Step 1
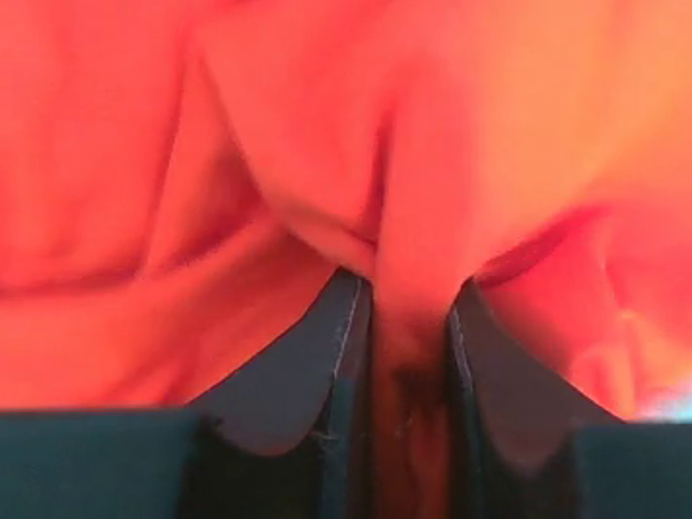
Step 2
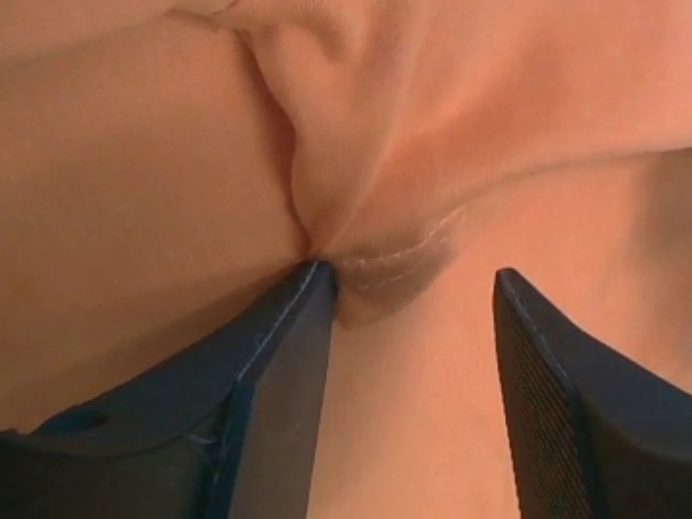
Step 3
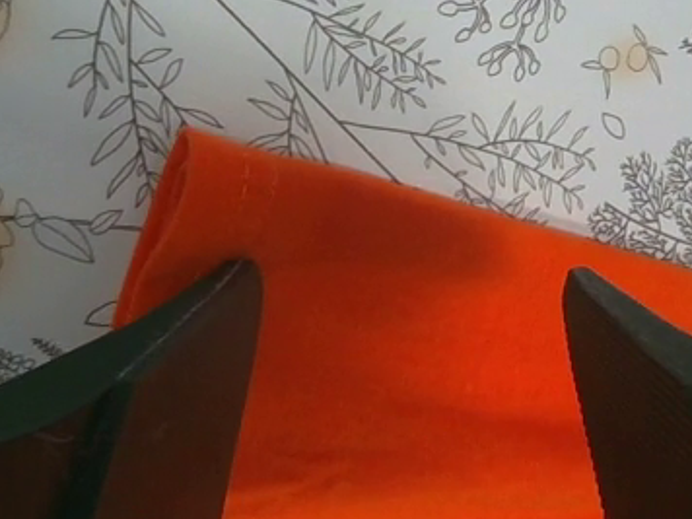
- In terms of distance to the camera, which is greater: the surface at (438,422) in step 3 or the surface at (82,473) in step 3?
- The surface at (438,422) in step 3
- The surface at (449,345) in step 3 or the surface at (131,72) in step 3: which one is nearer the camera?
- The surface at (131,72) in step 3
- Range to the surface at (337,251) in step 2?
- 14.5 cm
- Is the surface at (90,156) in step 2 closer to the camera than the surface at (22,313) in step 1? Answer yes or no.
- Yes
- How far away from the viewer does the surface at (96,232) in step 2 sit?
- 12.4 cm
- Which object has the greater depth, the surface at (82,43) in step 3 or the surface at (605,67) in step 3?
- The surface at (605,67) in step 3
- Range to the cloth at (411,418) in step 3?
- 18.3 cm
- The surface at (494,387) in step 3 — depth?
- 18.8 cm
